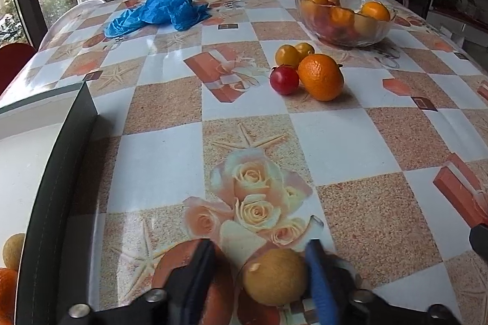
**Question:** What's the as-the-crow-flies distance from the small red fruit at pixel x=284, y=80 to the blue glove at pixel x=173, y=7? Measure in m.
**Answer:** 0.217 m

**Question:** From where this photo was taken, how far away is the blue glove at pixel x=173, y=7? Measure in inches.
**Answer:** 10.9 in

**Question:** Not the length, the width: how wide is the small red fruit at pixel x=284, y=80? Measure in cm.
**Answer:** 2.2 cm

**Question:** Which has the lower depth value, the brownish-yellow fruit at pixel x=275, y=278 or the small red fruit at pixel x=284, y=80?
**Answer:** The brownish-yellow fruit

